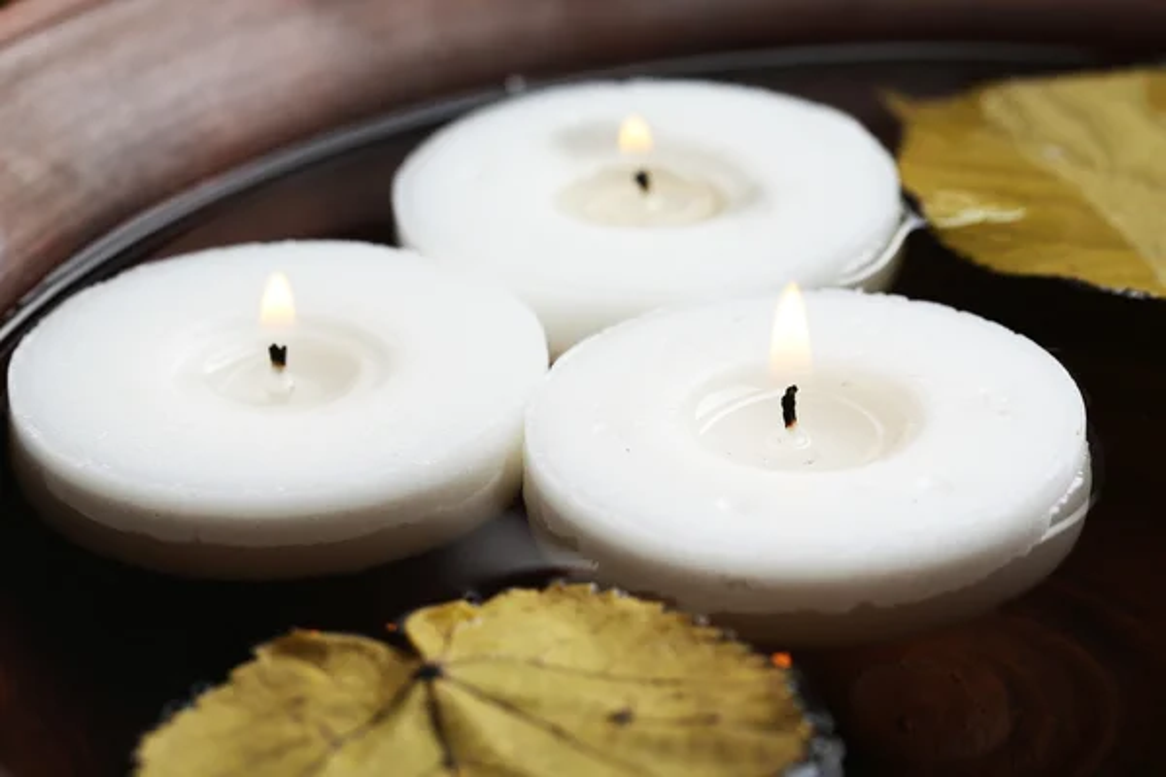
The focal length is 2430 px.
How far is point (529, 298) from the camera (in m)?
0.220
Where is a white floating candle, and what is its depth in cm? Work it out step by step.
Pixel: (813, 465)
Edge pixels: (529, 453), (1085, 472)
Size in the image = sqrt((1085 - 529)**2 + (472 - 453)**2) = 556 px
True size ~ 4.4 cm
Distance from the camera = focal length * true size / size in the image = 2430 * 4.4 / 556 = 19.2 cm
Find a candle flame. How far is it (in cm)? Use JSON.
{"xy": [789, 337], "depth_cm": 20.2}
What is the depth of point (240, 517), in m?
0.190
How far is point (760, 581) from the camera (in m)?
0.182
